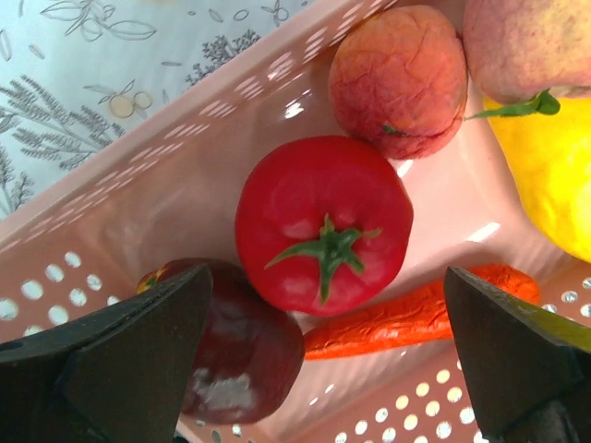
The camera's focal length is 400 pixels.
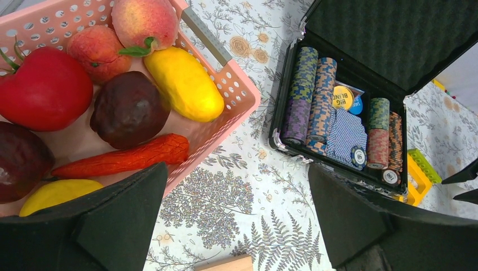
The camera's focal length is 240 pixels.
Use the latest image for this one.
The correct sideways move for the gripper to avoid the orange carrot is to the right.
